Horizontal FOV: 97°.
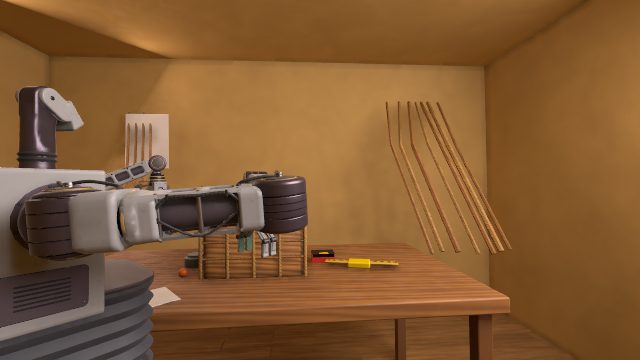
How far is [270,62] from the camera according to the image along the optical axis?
266.4 cm

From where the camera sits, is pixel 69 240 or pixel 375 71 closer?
pixel 69 240

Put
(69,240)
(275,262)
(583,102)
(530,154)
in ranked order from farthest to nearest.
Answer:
(530,154) → (583,102) → (275,262) → (69,240)

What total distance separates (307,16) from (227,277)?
5.699ft

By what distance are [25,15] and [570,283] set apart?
13.502ft

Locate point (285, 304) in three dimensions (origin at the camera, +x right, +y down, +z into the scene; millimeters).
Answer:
(-118, 427, 980)

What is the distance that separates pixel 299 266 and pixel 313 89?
6.157ft

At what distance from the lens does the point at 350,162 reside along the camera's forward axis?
2.706 metres

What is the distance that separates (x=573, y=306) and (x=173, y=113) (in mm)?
3438

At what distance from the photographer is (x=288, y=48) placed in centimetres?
241.9

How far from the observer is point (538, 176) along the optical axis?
2.214 m

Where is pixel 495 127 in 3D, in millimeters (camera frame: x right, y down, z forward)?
(1648, -493, 2686)

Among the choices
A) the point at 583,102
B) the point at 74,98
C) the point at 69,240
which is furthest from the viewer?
the point at 74,98

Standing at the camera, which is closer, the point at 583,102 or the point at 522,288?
the point at 583,102

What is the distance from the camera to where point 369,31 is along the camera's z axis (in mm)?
2167

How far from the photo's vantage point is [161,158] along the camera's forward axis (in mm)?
1293

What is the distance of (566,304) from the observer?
6.541 ft

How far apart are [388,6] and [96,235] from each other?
6.672ft

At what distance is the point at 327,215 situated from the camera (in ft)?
8.784

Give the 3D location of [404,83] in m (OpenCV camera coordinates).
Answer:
(0.817, -0.933, 2.766)

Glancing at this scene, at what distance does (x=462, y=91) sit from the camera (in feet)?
9.227

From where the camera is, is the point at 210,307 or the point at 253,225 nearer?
the point at 253,225

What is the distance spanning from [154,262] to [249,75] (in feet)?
5.923
